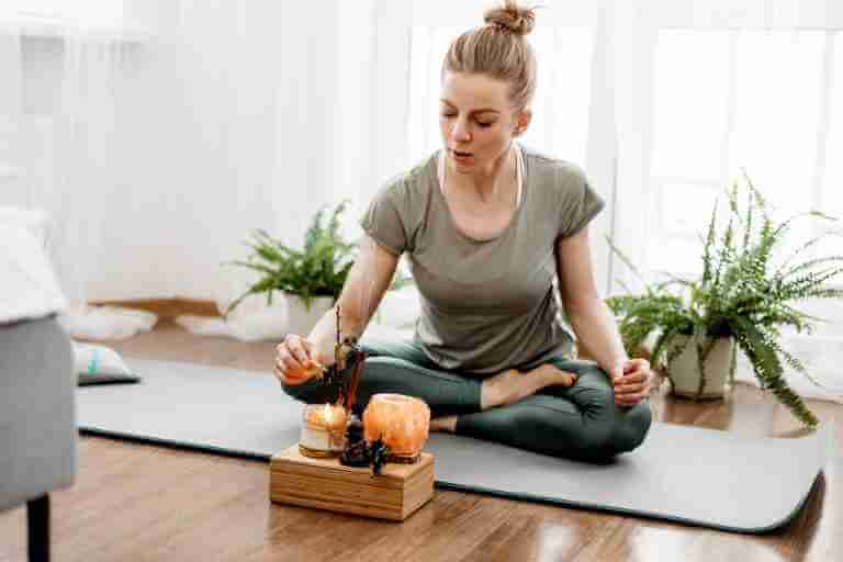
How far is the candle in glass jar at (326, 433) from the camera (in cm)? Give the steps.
Opposite edges: (323, 404), (323, 457)
Real size ≈ 8.8 cm
Size in pixels = 457 − 404 = 53 px
Focal length ≈ 1290 px
Distance = focal length × real size ÷ size in pixels = 1290 × 8.8 ÷ 53 = 214.2 cm
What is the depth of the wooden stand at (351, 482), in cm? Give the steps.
Opposite edges: (268, 479), (434, 488)
Real size ≈ 27.0 cm
Size in pixels = √((434 − 268)² + (488 − 479)²) = 166 px
Distance = focal length × real size ÷ size in pixels = 1290 × 27.0 ÷ 166 = 209.8 cm
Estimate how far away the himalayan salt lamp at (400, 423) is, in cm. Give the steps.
Opposite edges: (362, 420), (430, 420)
Real size ≈ 11.2 cm
Size in pixels = 430 − 362 = 68 px
Distance = focal length × real size ÷ size in pixels = 1290 × 11.2 ÷ 68 = 212.5 cm
